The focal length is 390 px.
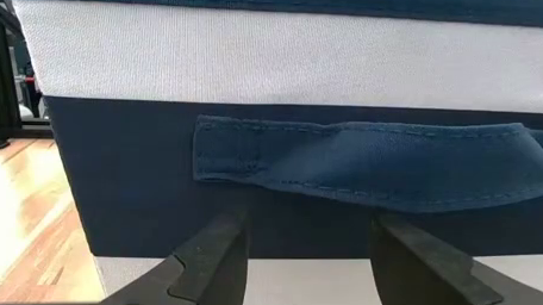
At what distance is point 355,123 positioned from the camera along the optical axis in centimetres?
10.7

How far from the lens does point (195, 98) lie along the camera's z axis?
10.2cm

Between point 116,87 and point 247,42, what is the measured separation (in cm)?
3.6

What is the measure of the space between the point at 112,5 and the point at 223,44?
27mm

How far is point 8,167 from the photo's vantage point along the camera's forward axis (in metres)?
0.593

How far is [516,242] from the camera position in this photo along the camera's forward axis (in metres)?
0.131

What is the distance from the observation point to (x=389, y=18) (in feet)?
0.316

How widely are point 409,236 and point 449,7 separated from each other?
58mm

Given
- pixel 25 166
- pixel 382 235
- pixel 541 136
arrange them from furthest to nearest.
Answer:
pixel 25 166, pixel 541 136, pixel 382 235

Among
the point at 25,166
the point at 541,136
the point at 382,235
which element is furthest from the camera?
the point at 25,166

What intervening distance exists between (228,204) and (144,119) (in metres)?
0.034

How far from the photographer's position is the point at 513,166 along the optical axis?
0.375ft

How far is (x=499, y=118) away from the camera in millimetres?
110

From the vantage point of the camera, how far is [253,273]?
0.128m

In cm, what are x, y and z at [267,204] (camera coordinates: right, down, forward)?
(-0.1, 1.6, 11.6)

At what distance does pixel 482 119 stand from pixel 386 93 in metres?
0.031

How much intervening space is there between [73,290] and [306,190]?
0.329 meters

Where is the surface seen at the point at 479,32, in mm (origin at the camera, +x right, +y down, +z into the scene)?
(54, -31, 100)

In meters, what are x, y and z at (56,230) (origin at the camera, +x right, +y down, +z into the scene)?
(-0.248, 0.090, 0.441)

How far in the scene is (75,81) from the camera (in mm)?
98

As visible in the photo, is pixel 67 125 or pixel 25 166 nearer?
pixel 67 125

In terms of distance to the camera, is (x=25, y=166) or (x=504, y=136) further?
(x=25, y=166)
